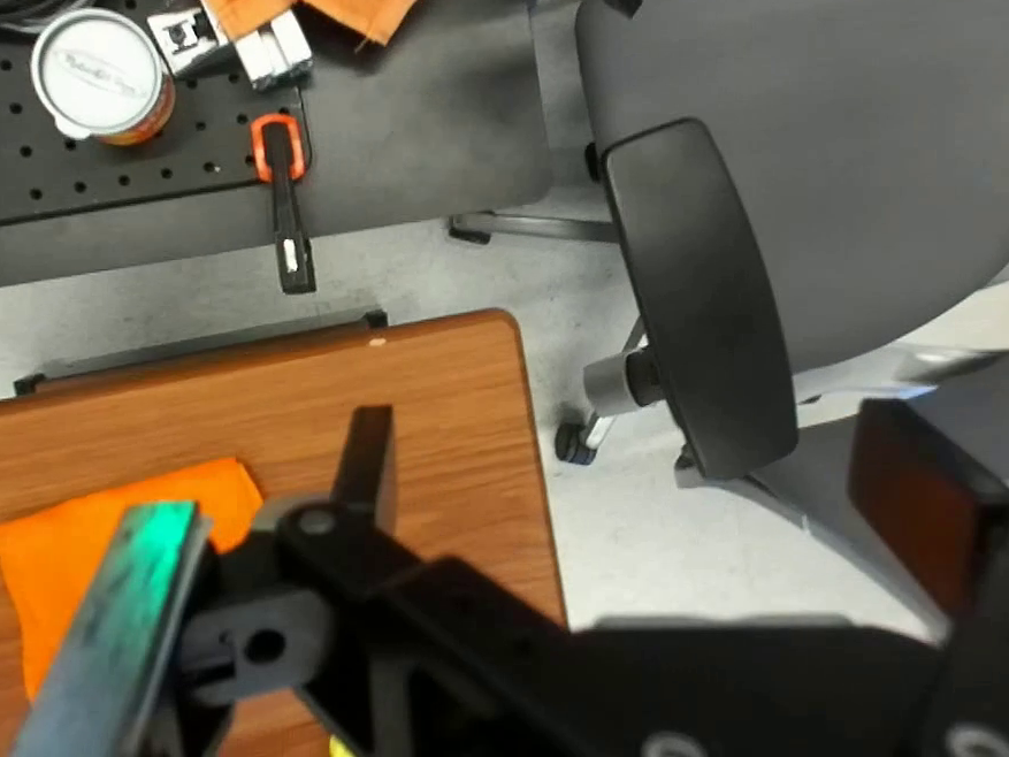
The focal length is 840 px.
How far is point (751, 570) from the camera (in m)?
1.415
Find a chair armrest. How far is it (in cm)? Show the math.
Pixel: (701, 297)
Opposite edges: (658, 129), (744, 473)
Size in pixels = √((744 - 658)² + (473 - 129)²) = 355 px
True size ≈ 23.9 cm
Distance = focal length × true size / size in pixels = 840 × 23.9 / 355 = 56.6 cm
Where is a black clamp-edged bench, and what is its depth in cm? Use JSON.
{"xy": [6, 160], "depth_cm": 50.1}
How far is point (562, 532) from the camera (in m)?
1.357
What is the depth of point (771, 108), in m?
0.821
